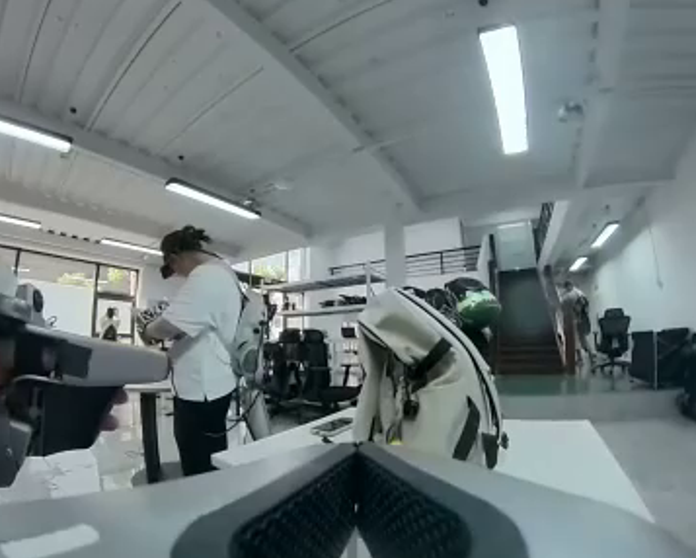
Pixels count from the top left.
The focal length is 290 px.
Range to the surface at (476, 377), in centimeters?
50.5cm

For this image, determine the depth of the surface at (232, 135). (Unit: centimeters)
253.2cm

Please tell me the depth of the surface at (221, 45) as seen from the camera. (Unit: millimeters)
1592mm

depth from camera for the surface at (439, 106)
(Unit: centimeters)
219.3cm

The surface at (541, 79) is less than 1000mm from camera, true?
no

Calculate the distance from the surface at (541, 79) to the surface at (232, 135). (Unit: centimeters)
262.3cm

